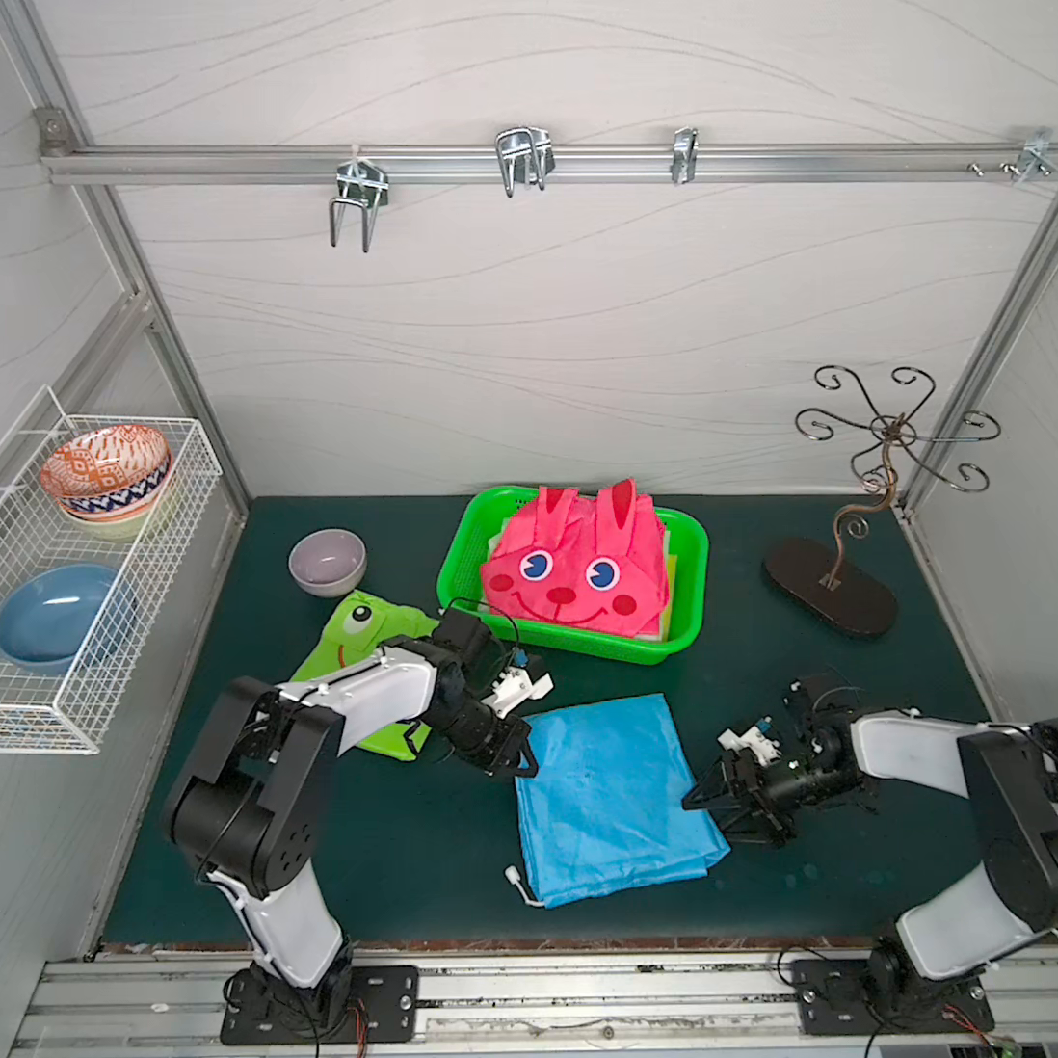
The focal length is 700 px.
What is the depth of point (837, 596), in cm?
108.5
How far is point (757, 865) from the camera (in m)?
0.843
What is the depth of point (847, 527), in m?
1.018
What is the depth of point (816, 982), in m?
0.759
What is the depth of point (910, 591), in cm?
113.3
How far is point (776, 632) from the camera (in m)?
1.139
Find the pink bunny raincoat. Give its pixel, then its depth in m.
(597, 562), 1.036 m
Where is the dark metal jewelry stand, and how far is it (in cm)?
(809, 581), 110.6 cm
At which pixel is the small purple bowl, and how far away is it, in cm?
(327, 563), 110.8 cm
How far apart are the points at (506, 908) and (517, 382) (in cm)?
74.3
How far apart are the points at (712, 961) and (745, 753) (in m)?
0.230
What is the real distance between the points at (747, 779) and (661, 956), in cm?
22.2
